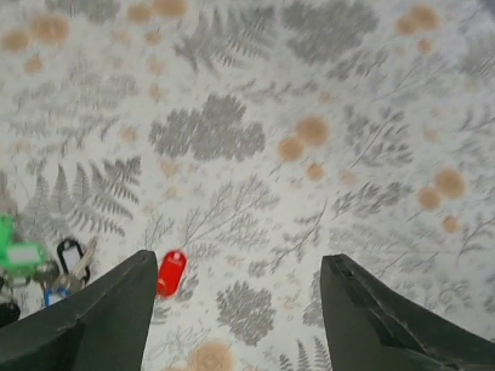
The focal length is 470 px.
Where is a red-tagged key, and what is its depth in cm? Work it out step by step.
Pixel: (174, 264)
Edges: (163, 296), (178, 250)
Size in pixels = sqrt((178 - 163)^2 + (296 - 250)^2) = 48 px
Real size ≈ 4.8 cm
Distance = focal length * real size / size in pixels = 470 * 4.8 / 48 = 47.0 cm
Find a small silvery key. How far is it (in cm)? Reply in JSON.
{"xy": [63, 283], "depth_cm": 43.4}
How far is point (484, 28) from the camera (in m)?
0.698
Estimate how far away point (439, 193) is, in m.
0.567
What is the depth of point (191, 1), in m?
0.596
